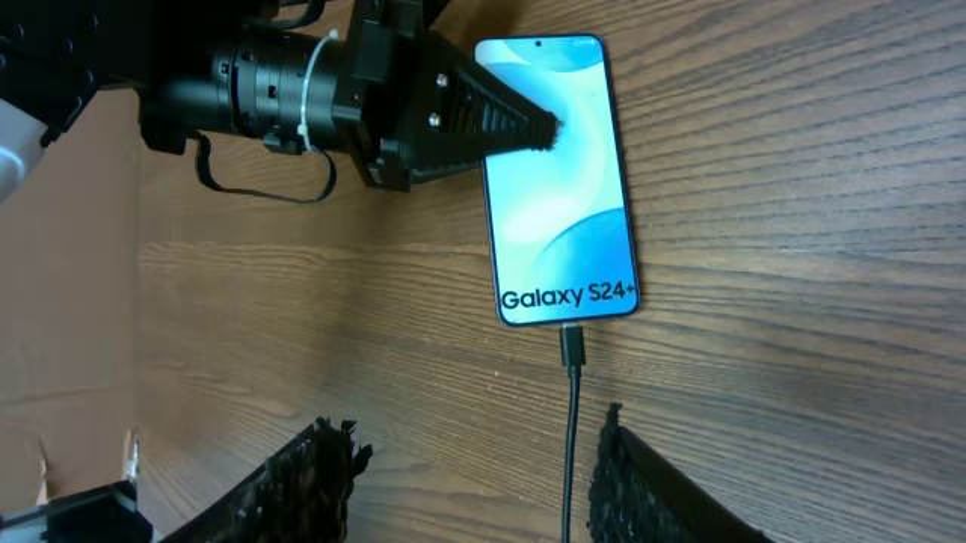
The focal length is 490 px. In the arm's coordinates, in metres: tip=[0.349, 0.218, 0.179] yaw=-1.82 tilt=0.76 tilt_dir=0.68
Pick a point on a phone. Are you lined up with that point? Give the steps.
Phone: pixel (562, 243)
Spot straight below the gripper: (709, 339)
Offset right in the picture ≈ -0.067 m
Offset up in the picture ≈ 0.048 m
Picture right, in the arm's axes = (cos(yaw), sin(yaw)) = (cos(-1.82), sin(-1.82)) = (-0.247, -0.969)
Picture up, in the arm's axes = (-sin(yaw), cos(yaw)) = (0.969, -0.247)
Move = offset right * picture right + offset up * picture up = -0.067 * (-0.247, -0.969) + 0.048 * (0.969, -0.247) = (0.063, 0.053) m
New position = tip + move = (0.349, 0.218) + (0.063, 0.053) = (0.412, 0.271) m
Distance to move = sqrt(0.063^2 + 0.053^2) = 0.082 m
Lined up (within 0.02 m)? 0.082 >= 0.02, so no
